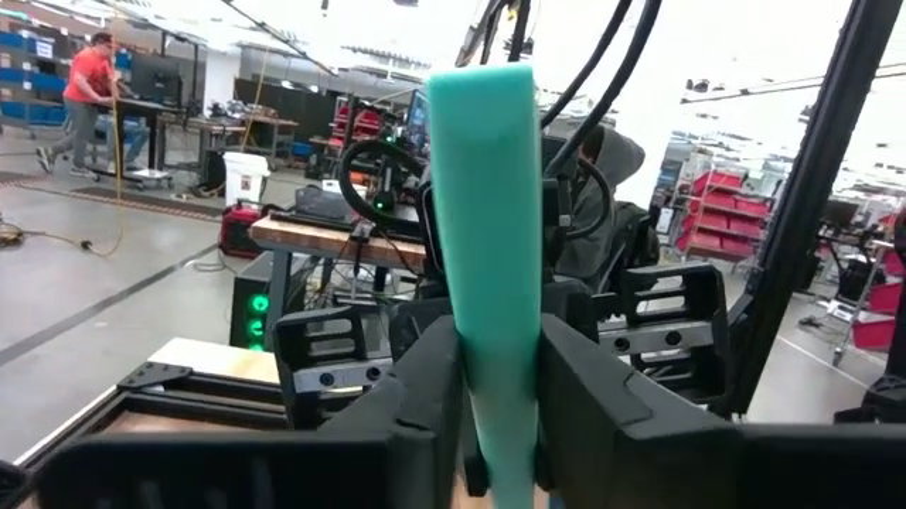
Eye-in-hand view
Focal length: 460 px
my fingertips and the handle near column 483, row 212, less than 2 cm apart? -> No.
